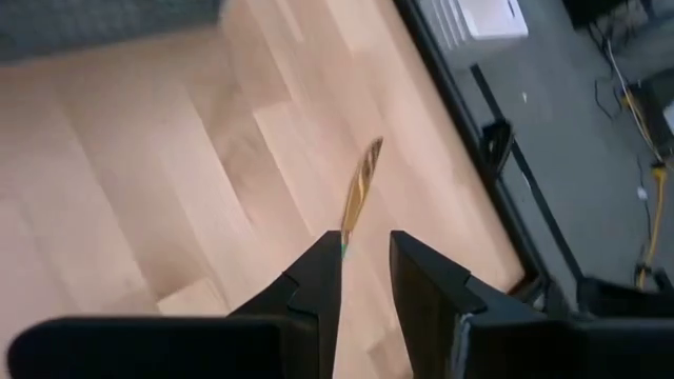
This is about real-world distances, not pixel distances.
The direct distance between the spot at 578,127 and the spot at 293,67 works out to 231 centimetres.
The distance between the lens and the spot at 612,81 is 235 centimetres.
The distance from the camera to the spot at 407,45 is 44 centimetres.
